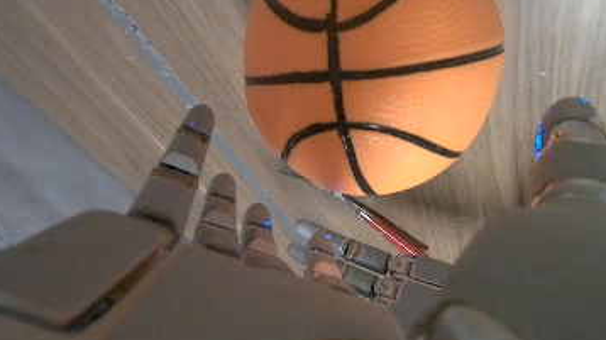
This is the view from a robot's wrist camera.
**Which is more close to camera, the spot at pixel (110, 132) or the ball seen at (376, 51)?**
The ball seen at (376, 51)

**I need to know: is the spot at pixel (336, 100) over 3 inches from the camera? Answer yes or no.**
Yes

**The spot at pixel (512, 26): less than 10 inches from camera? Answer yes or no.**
Yes

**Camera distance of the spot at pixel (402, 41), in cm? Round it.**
Around 12 centimetres

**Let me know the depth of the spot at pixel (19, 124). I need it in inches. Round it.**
Around 19 inches

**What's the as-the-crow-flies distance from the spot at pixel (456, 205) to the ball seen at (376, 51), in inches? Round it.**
Around 10 inches

